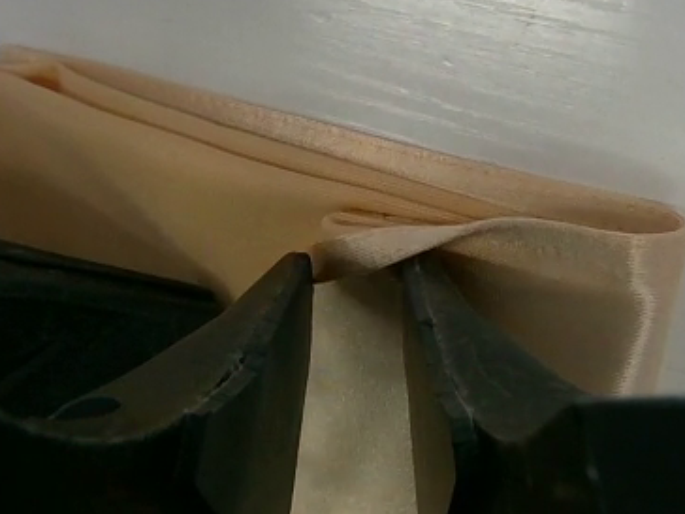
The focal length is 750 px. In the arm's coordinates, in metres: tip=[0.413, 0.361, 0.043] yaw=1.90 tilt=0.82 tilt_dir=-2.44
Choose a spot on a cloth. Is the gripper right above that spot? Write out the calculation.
Cloth: pixel (111, 166)
Going straight down, the gripper lands at: (356, 269)
Offset right in the image ≈ -0.061 m
Offset up in the image ≈ 0.019 m
Image right, in the arm's axes = (cos(yaw), sin(yaw)) = (cos(1.90), sin(1.90)) = (-0.323, 0.946)
Image up, in the arm's axes = (-sin(yaw), cos(yaw)) = (-0.946, -0.323)
Move = offset right × image right + offset up × image up = -0.061 × (-0.323, 0.946) + 0.019 × (-0.946, -0.323) = (0.002, -0.064) m
Target = tip + move = (0.413, 0.361) + (0.002, -0.064) = (0.415, 0.297) m
Distance to move = √(0.002² + (-0.064)²) = 0.064 m
Lined up (within 0.02 m)? 0.064 ≥ 0.02, so no
